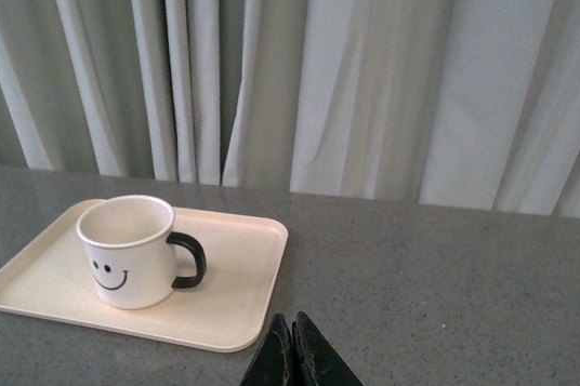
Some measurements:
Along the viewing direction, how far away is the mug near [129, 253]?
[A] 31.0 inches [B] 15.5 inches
[B] 15.5 inches
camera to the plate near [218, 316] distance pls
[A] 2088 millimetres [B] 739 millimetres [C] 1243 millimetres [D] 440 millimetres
[D] 440 millimetres
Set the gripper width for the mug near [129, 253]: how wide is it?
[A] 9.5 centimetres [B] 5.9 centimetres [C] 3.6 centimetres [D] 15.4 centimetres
[A] 9.5 centimetres
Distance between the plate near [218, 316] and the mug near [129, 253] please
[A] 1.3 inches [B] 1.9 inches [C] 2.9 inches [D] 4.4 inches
[D] 4.4 inches
